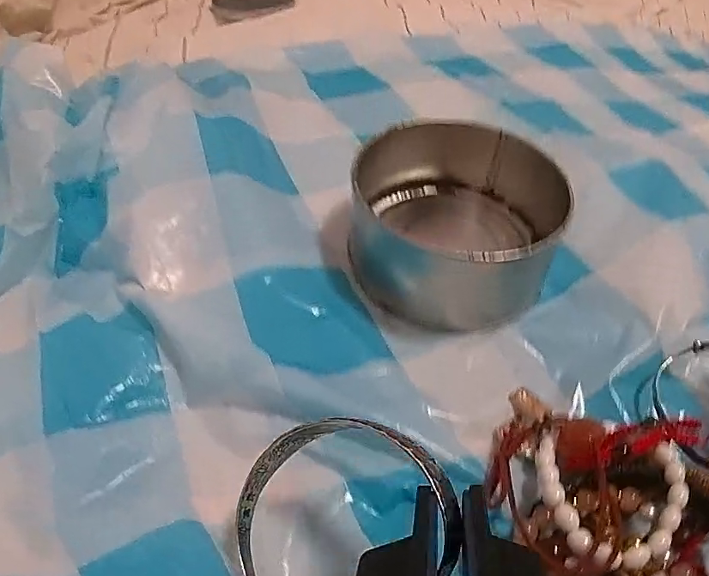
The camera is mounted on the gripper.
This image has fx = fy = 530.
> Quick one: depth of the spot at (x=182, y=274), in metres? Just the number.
0.222
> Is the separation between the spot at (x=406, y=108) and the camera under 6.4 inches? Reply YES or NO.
NO
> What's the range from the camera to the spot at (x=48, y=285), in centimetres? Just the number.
23.9
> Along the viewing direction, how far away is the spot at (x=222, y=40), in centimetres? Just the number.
47.8
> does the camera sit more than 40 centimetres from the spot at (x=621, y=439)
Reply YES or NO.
NO
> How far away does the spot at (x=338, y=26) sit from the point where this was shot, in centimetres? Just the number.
52.3
